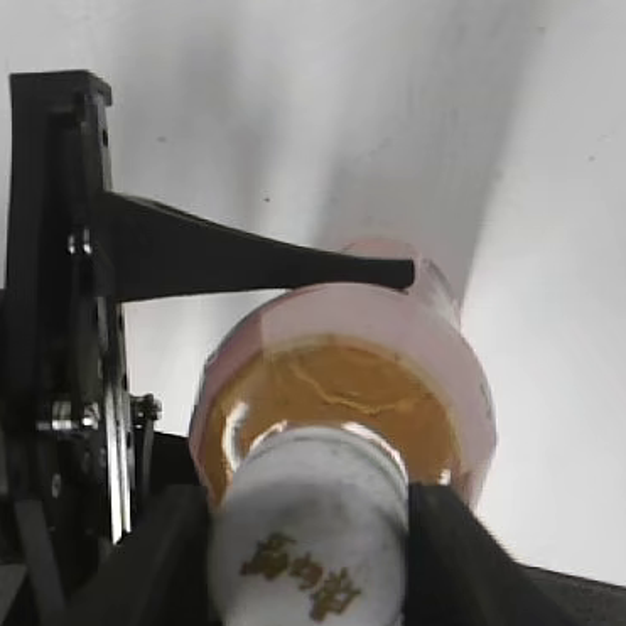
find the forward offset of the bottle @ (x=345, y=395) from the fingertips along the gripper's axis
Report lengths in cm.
about 3.3 cm

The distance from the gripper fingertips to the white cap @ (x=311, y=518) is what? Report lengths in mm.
about 10 mm

